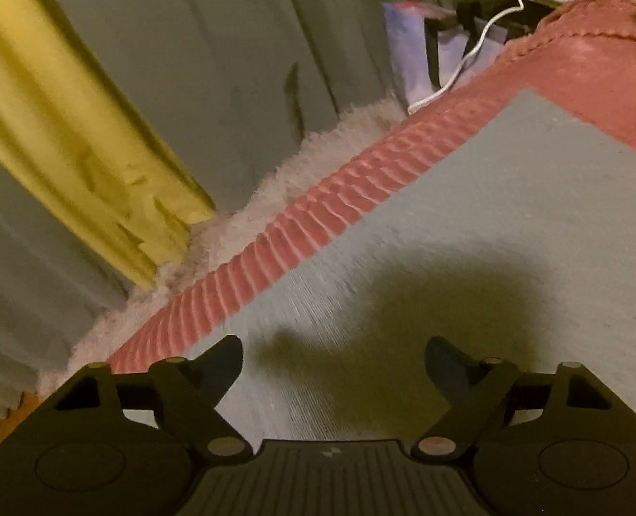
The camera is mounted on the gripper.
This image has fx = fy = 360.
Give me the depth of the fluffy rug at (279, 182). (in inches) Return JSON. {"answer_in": 37.4}
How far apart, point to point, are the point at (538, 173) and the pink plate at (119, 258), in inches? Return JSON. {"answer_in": null}
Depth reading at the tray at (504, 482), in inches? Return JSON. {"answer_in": null}
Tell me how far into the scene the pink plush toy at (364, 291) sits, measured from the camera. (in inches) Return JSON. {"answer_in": null}
